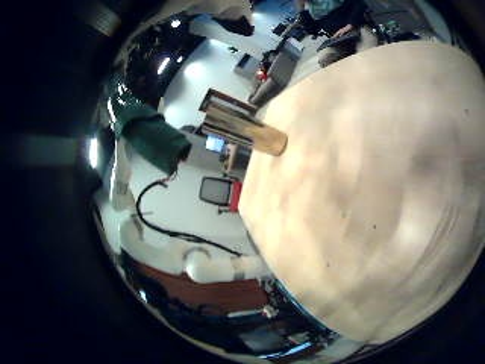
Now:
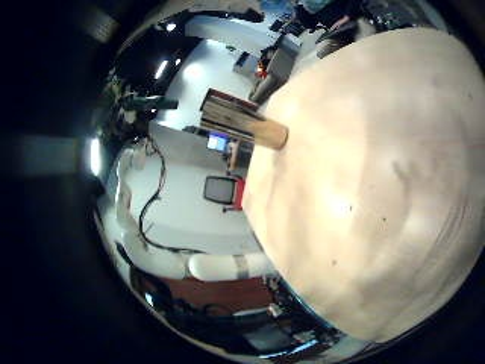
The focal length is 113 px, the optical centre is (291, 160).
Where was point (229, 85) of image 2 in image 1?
[229, 86]
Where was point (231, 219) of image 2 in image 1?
[226, 220]
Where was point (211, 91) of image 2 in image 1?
[211, 91]
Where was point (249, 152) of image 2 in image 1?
[247, 155]
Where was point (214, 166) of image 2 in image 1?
[211, 167]
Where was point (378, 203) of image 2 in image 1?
[370, 212]
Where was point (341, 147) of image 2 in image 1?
[338, 157]
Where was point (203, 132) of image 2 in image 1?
[202, 132]
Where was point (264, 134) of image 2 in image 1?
[263, 140]
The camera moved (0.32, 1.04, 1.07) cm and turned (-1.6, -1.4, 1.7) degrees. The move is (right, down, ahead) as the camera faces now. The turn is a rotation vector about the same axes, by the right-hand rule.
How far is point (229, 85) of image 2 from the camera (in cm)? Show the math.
Match in image 1: (229, 86)
Lens distortion: too large to triangulate
Estimated depth ~ 296.1 cm
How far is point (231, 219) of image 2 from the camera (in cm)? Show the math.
Match in image 1: (226, 220)
Lens distortion: too large to triangulate
Estimated depth ~ 180.6 cm
